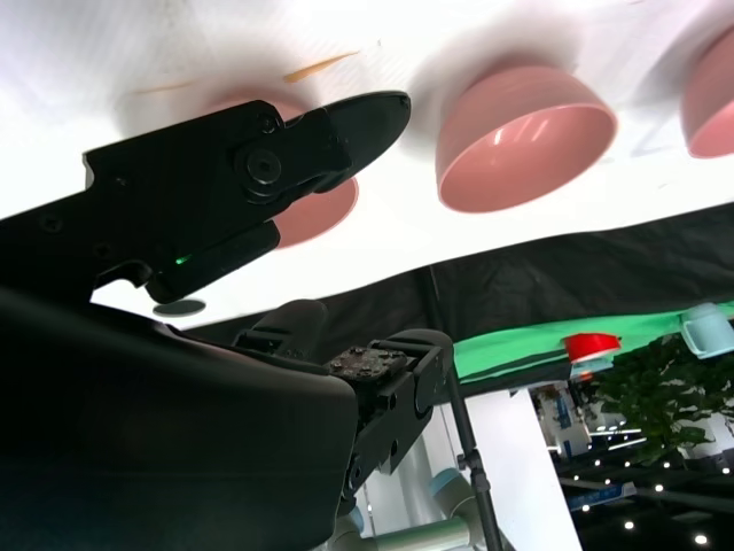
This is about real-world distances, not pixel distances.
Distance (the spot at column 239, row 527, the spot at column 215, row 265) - 45mm.
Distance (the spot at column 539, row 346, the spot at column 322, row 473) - 915mm.
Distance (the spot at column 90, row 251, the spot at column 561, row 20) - 297mm.
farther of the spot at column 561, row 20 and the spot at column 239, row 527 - The spot at column 561, row 20.
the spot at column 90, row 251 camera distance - 68mm.
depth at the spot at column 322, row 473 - 79mm.
